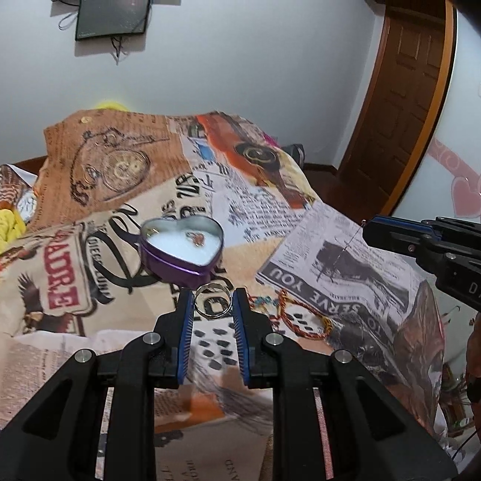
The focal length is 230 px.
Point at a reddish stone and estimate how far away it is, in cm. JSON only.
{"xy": [197, 238], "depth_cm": 26.9}
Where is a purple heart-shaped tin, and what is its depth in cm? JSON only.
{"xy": [182, 249], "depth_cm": 25.3}
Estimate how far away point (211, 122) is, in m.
0.756
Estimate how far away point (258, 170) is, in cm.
67.1
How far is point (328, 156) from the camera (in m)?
1.987
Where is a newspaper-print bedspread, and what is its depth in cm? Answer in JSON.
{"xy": [324, 259], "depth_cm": 30.1}
